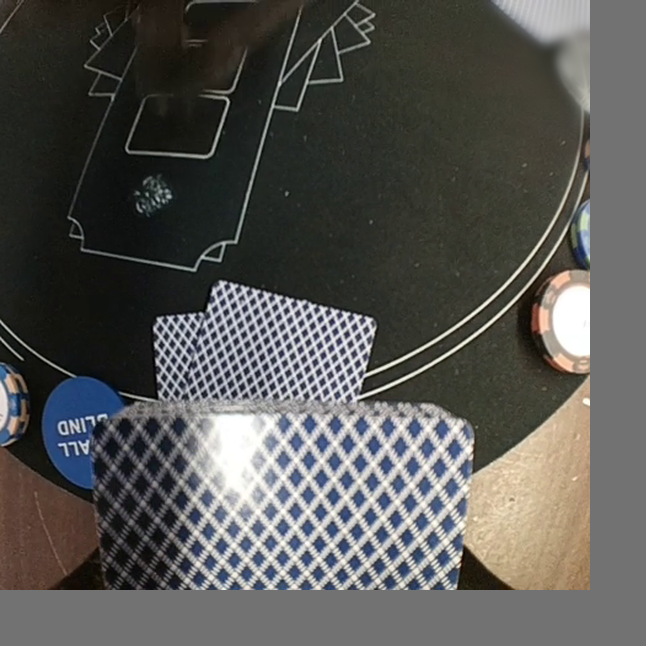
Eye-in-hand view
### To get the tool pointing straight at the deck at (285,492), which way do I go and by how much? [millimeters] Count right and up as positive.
0, 36

